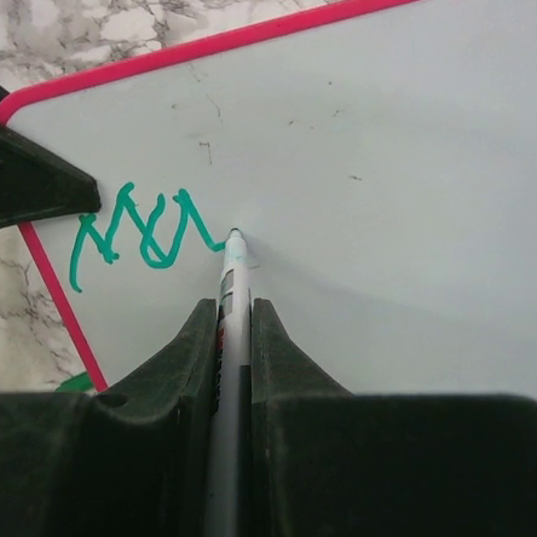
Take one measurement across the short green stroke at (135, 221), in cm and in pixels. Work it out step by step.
Real size ≈ 3.4 cm
Opposite edges: (125, 185), (147, 265)
Size in the image = sqrt((147 - 125)^2 + (265 - 185)^2) = 83 px
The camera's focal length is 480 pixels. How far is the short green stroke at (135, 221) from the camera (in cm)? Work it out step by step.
Depth = focal length * real size / size in the image = 480 * 3.4 / 83 = 19.7 cm
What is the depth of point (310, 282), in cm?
19.3
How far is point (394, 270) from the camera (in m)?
0.189
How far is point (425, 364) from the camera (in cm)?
20.7
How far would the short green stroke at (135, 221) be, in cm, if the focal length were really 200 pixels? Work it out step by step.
Depth = focal length * real size / size in the image = 200 * 3.4 / 83 = 8.2 cm
